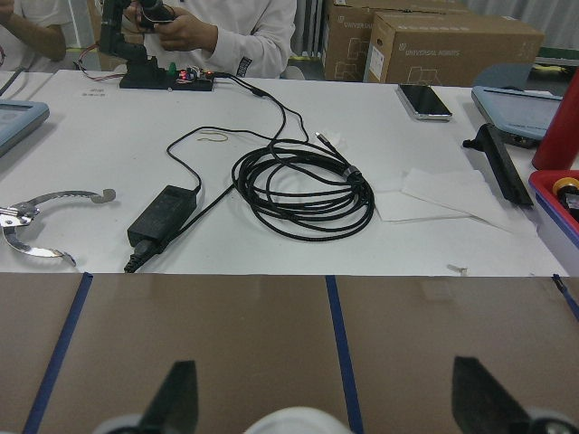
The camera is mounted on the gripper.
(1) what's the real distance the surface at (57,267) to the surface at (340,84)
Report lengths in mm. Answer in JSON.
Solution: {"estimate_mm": 729}
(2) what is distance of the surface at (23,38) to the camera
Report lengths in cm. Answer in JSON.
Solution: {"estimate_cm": 117.1}
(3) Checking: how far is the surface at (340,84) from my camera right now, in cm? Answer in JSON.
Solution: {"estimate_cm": 99.3}
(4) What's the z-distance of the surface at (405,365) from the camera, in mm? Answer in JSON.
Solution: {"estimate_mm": 359}
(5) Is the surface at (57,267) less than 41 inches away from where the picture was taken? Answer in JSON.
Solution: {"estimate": true}
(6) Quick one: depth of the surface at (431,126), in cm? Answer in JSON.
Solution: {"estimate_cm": 86.2}
